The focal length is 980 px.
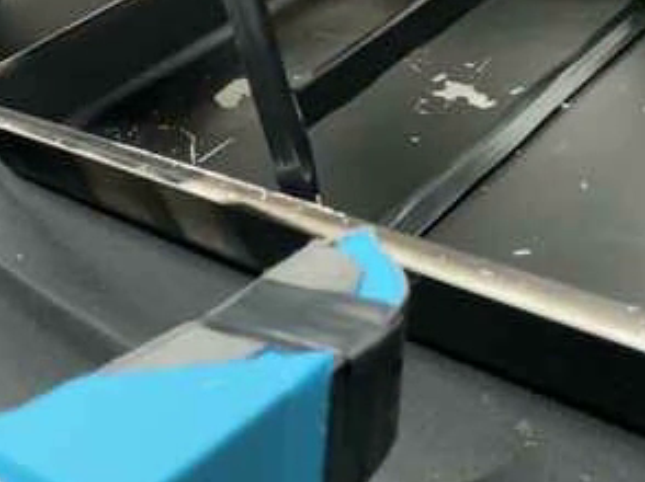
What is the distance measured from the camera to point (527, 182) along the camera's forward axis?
340mm

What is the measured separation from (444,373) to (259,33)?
0.103 m

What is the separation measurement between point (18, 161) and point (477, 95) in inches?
7.80

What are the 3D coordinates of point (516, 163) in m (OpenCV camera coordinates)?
(0.067, -0.028, 0.351)

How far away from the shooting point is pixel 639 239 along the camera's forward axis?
303 mm

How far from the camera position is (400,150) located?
380 millimetres

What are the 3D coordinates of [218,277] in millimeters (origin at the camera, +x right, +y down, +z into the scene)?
(-36, 12, 334)

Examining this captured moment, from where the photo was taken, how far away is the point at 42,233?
37.0 cm

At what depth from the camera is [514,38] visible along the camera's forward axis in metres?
0.436

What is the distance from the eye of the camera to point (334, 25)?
50.3 centimetres

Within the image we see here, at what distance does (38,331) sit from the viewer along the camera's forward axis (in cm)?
31.8

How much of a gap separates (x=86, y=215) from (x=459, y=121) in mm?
154

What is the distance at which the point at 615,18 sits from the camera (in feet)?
1.394

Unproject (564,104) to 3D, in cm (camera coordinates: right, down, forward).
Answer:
(9.0, -5.2, 37.7)

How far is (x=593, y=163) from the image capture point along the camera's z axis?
0.341 m
